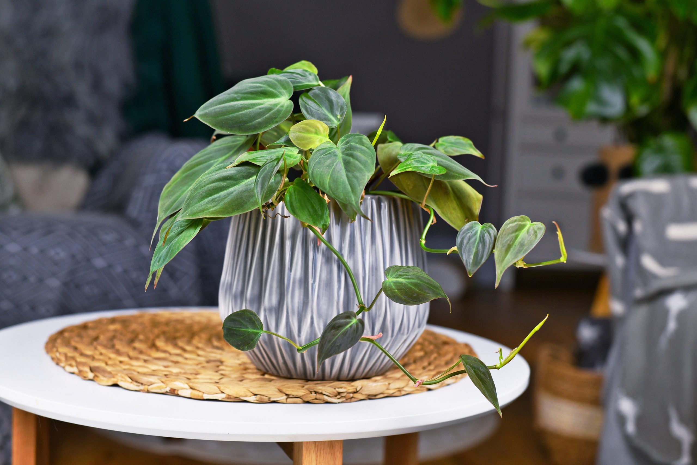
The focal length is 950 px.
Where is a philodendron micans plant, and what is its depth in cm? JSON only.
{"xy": [323, 176], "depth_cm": 70.0}
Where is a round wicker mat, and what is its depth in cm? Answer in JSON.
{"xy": [219, 363], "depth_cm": 87.5}
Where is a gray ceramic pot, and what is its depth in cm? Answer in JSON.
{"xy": [324, 285], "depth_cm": 77.5}
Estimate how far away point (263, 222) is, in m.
0.792
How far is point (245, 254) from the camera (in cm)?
80.7
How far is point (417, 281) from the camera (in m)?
0.736
